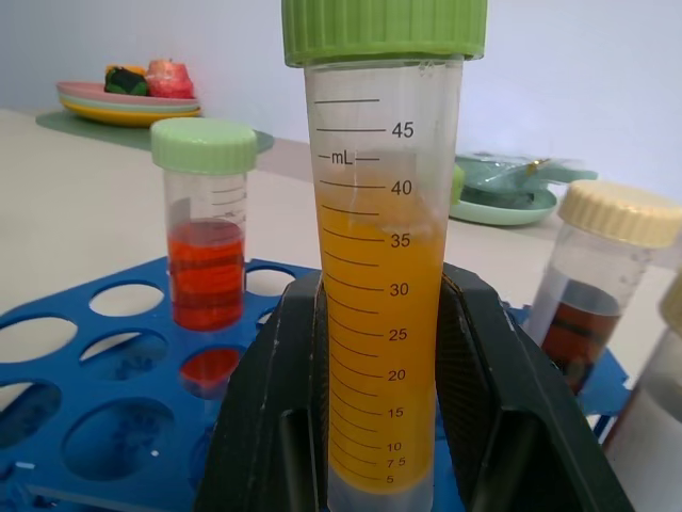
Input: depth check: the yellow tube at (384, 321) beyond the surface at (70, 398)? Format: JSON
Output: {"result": false}
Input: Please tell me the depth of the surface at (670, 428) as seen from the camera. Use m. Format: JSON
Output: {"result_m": 0.098}
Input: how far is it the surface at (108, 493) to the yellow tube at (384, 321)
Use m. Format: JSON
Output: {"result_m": 0.082}
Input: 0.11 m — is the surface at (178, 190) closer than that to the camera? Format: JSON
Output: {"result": false}
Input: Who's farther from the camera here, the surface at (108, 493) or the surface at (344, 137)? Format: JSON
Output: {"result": "surface at (108, 493)"}
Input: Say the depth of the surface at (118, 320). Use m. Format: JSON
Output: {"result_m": 0.161}
